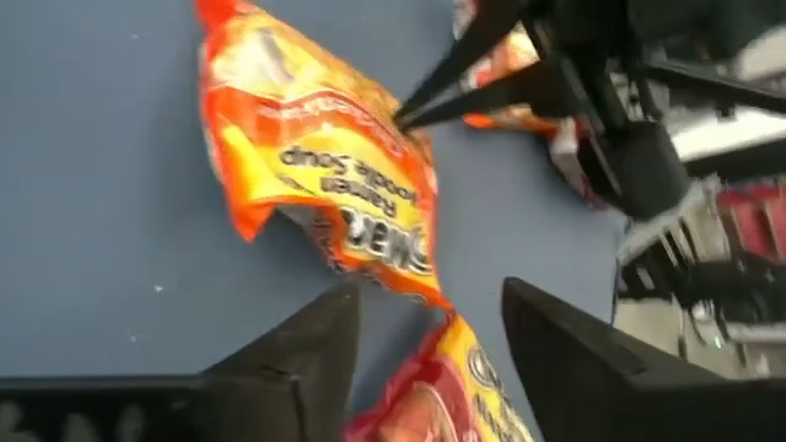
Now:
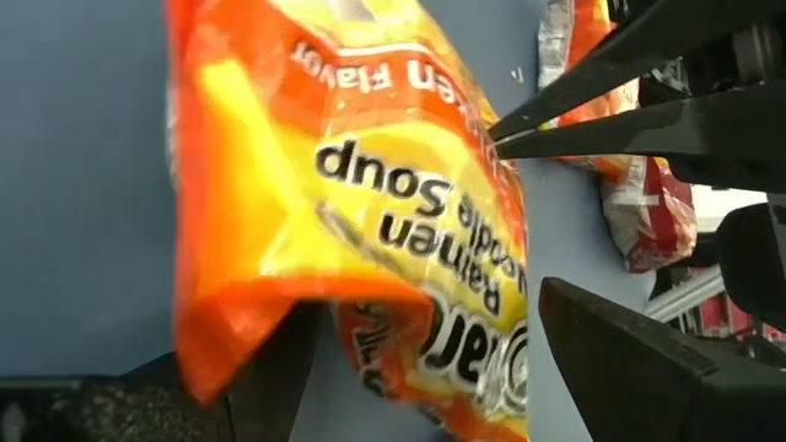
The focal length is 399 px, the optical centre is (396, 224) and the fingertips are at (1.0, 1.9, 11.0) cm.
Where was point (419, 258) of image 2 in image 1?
[340, 194]
